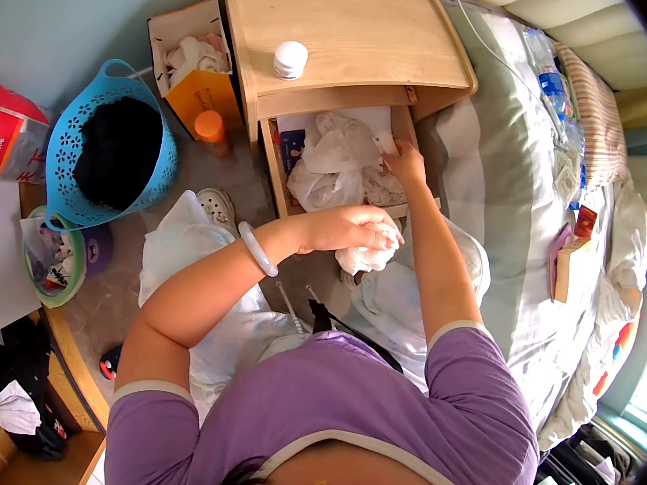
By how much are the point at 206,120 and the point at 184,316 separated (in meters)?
0.439

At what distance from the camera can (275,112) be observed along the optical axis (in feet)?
1.688

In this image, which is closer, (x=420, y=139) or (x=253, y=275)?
(x=253, y=275)

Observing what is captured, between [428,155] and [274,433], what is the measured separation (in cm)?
63.7

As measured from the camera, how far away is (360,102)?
0.532 m

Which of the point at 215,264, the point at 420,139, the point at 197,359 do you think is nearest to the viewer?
the point at 215,264

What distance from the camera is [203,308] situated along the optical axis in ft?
0.822

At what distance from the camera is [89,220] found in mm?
453

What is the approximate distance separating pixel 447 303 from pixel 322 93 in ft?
1.526

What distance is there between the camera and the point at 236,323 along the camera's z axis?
354mm

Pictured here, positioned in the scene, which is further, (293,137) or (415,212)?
(293,137)

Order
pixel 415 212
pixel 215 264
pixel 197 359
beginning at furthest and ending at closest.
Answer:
1. pixel 415 212
2. pixel 197 359
3. pixel 215 264

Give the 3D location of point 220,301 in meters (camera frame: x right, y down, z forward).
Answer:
(-0.105, 0.061, 0.261)

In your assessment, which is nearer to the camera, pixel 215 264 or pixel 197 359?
pixel 215 264

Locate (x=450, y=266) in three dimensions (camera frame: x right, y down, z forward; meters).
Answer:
(0.172, 0.032, 0.334)

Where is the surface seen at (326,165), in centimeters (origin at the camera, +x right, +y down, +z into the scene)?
(0.9, -16.0, 55.1)

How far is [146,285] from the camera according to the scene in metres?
0.288

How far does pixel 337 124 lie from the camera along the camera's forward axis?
1.813 ft

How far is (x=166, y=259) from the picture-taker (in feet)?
0.927

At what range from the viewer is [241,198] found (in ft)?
2.526

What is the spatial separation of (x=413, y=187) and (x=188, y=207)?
0.385 meters

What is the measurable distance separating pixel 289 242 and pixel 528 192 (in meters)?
0.473

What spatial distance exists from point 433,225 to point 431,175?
291 mm
